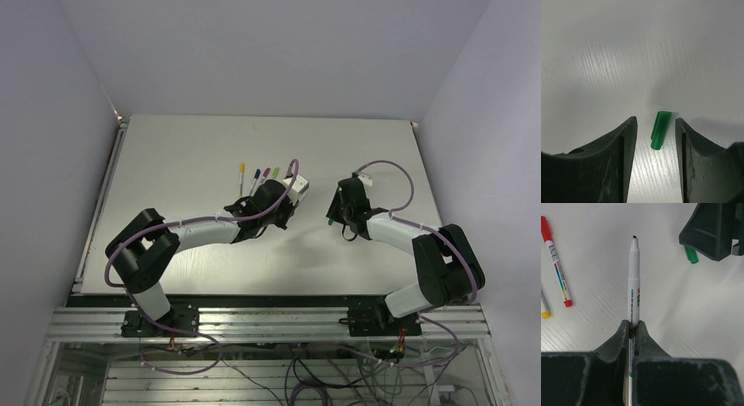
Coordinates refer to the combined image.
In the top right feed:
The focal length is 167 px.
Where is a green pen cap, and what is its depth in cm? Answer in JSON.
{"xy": [660, 130], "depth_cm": 16.6}
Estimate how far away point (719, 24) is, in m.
0.149
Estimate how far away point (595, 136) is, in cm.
19.4
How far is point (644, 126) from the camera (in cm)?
17.7
